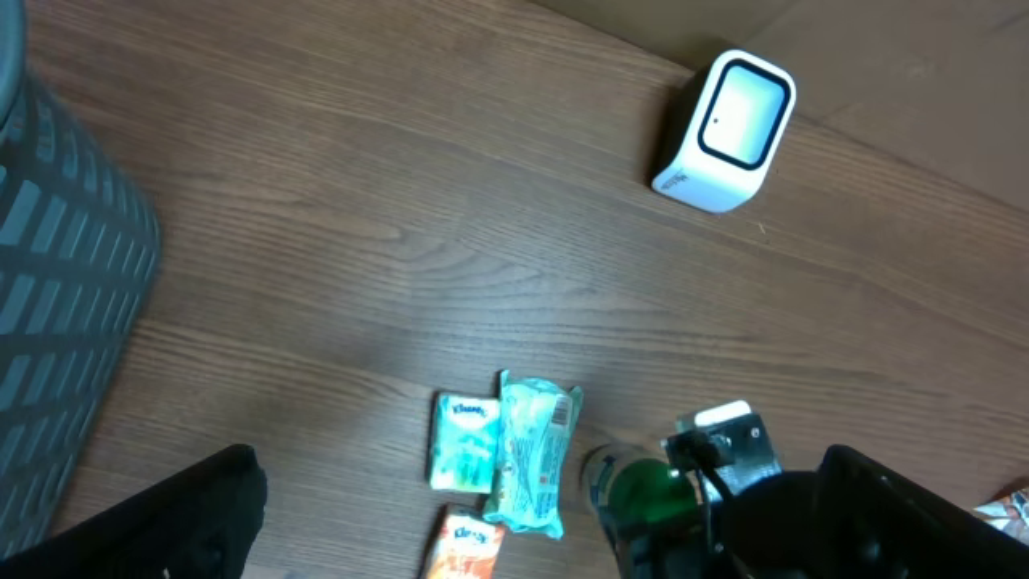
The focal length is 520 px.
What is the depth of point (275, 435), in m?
0.41
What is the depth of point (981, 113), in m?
0.51
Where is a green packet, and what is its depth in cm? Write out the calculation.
Position in the image: (467, 428)
Opposite edges: (460, 491), (469, 397)
Span in pixels = sqrt((469 - 460)**2 + (491 - 397)**2) = 94 px
Actual span ~ 7.6 cm
Depth = focal length * actual span / span in pixels = 520 * 7.6 / 94 = 42.0 cm
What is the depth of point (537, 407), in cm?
44.4
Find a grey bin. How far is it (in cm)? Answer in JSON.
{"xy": [81, 234], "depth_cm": 26.4}
